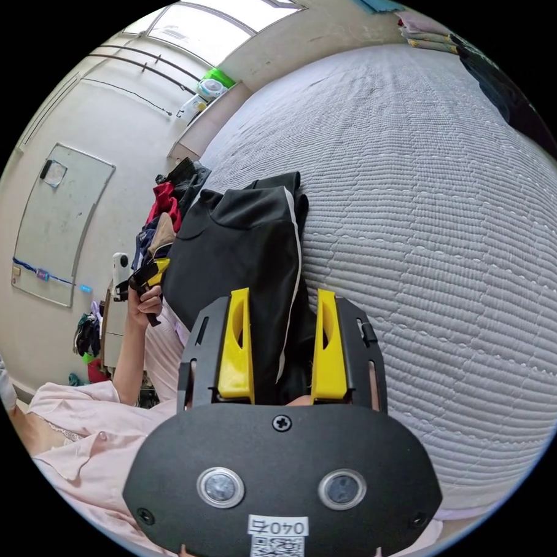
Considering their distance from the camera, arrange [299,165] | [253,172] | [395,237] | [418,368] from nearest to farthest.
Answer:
[418,368] < [395,237] < [299,165] < [253,172]

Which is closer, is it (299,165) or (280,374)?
(280,374)

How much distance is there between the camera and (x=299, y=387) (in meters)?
0.13

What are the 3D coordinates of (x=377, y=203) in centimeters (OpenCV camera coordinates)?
(10.6, -8.3, 16.0)

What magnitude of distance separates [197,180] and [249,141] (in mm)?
315

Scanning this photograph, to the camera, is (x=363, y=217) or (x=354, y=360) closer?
(x=354, y=360)

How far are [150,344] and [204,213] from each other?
415 millimetres

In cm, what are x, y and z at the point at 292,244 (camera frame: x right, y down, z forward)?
(1.3, -3.2, 16.0)

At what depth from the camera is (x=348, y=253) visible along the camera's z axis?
0.16m

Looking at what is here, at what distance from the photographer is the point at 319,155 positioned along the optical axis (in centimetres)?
24.9

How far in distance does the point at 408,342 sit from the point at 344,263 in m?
0.09

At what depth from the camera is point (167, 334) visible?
1.467ft

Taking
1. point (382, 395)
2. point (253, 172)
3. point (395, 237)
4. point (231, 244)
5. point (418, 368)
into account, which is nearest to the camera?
point (382, 395)

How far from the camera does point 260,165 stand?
364 mm

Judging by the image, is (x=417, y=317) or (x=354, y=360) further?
(x=417, y=317)

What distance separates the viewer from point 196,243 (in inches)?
10.15

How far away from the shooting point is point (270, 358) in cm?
12.9

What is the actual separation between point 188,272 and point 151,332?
34.4 cm

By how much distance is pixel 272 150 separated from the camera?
0.36 m

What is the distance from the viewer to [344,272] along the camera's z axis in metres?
0.16

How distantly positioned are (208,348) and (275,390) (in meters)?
0.09

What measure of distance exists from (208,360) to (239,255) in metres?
0.14

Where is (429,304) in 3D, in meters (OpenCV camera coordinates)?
(0.121, 0.019, 0.105)
